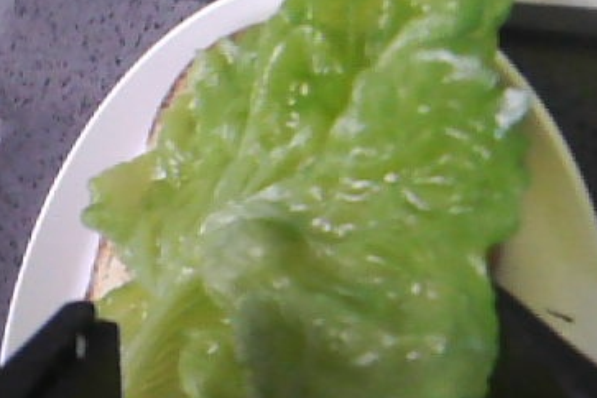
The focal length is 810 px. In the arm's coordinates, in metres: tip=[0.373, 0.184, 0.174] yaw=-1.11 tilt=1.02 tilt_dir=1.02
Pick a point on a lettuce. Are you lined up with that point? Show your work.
Lettuce: pixel (339, 203)
Going straight down, the gripper lands at: (288, 354)
Gap right in the picture ≈ 0.008 m
Gap up in the picture ≈ 0.021 m
Picture right, in the arm's axes = (cos(yaw), sin(yaw)) = (cos(-1.11), sin(-1.11)) = (0.445, -0.896)
Picture up, in the arm's axes = (-sin(yaw), cos(yaw)) = (0.896, 0.445)
Move = gap right · picture right + gap up · picture up = 0.008 · (0.445, -0.896) + 0.021 · (0.896, 0.445) = (0.022, 0.002) m
Target = tip + move = (0.373, 0.184) + (0.022, 0.002) = (0.395, 0.186) m
Length of the move = √(0.022² + 0.002²) = 0.022 m
Lined up (within 0.02 m)? 0.022 ≥ 0.02, so no
